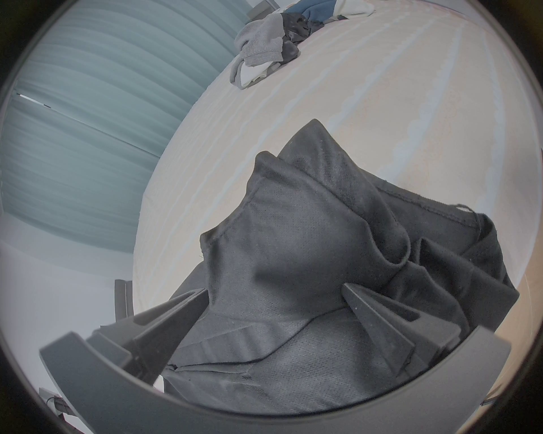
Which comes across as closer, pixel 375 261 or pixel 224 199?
pixel 375 261

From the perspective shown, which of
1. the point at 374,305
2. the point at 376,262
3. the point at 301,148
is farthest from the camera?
the point at 301,148

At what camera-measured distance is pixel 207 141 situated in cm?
32.9

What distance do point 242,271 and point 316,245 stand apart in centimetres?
7.5

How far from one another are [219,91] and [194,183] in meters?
0.487

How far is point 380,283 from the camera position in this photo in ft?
0.245

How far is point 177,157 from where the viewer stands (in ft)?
1.692

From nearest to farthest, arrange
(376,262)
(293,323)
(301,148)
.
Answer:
(376,262), (293,323), (301,148)

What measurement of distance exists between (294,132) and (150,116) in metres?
1.587

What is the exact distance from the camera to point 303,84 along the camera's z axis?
0.175 m

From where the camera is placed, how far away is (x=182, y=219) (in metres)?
0.291

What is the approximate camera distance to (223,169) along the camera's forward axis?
0.747 feet

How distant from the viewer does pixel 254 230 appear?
0.474 ft

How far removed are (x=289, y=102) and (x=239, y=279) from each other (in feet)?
0.780

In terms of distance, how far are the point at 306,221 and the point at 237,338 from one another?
13.7 cm

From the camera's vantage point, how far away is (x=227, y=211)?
7.43 inches

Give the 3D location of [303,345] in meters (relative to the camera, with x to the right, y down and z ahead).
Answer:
(0.024, 0.093, 0.085)

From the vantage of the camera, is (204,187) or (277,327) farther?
(204,187)

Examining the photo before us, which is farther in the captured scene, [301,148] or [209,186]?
[209,186]

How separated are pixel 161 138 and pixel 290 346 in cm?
171.4

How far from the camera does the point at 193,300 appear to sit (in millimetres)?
71

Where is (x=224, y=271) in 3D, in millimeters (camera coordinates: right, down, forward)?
(-52, 59, 151)

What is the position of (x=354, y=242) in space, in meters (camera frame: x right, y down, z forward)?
(0.055, 0.017, 0.089)
